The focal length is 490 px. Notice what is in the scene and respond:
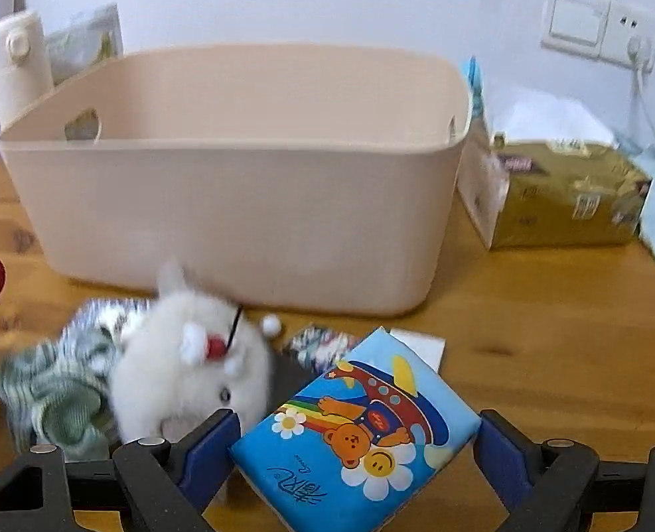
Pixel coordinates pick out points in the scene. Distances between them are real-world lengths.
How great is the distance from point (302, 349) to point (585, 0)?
594 millimetres

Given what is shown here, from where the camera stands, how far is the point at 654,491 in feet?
0.207

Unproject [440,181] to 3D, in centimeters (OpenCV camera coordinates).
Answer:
(5.4, -4.1, 23.2)

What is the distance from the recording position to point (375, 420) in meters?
0.121

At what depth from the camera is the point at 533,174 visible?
0.317 meters

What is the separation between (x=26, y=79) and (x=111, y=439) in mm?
363

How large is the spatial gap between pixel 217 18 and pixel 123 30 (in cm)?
15.3

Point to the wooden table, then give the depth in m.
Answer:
(549, 343), 0.282 m

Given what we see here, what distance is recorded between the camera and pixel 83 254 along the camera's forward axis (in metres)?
0.298

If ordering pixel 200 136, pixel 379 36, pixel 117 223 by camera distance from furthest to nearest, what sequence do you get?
pixel 379 36 > pixel 200 136 > pixel 117 223

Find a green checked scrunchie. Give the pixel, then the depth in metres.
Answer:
[58,389], 0.192 metres

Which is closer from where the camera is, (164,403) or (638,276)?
(164,403)

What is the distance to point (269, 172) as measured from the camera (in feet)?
0.748

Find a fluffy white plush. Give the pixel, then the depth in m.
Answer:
(194, 376), 0.189 m

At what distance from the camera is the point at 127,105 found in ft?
1.350

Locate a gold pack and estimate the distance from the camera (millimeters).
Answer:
(569, 197), 323 millimeters

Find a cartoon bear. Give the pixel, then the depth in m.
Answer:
(356, 436), 0.118 m

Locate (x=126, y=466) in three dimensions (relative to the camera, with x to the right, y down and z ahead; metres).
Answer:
(-0.038, 0.037, 0.082)

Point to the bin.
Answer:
[243,210]

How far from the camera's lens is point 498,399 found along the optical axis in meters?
0.252

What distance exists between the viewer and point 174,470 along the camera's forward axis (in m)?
0.097

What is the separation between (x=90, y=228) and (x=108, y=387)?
0.369ft

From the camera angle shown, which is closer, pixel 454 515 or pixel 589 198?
pixel 454 515
